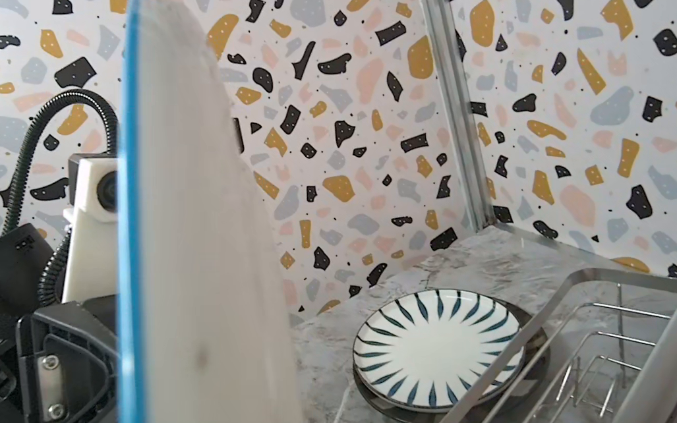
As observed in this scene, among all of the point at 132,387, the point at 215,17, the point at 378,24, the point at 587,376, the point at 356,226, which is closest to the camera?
the point at 132,387

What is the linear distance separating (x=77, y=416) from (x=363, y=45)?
71.1 cm

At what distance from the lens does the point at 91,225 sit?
22.7cm

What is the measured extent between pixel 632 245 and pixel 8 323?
73.0 cm

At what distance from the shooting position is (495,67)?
753mm

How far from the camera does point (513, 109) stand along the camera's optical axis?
0.757 metres

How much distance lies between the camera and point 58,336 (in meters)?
0.184

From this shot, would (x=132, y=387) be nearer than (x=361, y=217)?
Yes

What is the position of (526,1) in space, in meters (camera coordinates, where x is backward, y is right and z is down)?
(-0.660, 0.249, -0.268)

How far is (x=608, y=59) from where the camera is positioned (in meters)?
0.592

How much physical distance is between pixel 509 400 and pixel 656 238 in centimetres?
31.6

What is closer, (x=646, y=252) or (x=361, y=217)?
(x=646, y=252)

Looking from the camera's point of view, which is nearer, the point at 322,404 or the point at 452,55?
the point at 322,404

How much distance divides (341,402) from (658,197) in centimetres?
45.5

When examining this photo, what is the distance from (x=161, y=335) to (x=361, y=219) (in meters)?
0.792

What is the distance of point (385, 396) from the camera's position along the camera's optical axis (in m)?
0.503

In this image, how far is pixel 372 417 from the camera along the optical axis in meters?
0.526

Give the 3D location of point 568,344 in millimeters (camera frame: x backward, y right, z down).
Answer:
(-553, 258, 145)

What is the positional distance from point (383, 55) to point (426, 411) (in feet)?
1.810

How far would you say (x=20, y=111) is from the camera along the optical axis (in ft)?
1.973

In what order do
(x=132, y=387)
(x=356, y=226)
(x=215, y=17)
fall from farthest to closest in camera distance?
(x=356, y=226) → (x=215, y=17) → (x=132, y=387)

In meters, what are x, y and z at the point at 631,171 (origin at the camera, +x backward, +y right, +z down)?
(-0.624, 0.361, -0.046)

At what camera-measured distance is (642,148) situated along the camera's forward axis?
60.0 cm
